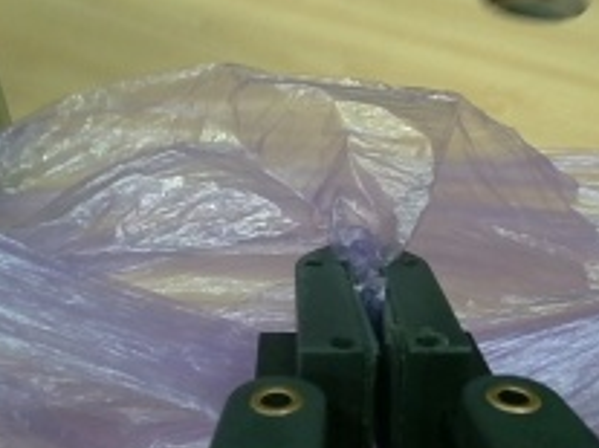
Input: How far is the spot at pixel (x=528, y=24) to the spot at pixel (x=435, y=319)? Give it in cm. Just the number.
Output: 24.2
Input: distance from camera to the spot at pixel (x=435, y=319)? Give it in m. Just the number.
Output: 0.081
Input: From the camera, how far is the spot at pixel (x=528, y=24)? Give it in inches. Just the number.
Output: 11.2
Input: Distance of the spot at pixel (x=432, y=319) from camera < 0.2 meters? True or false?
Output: true
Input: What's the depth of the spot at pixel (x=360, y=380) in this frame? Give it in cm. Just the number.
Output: 7.5
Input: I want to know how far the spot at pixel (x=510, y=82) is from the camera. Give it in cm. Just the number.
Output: 25.1
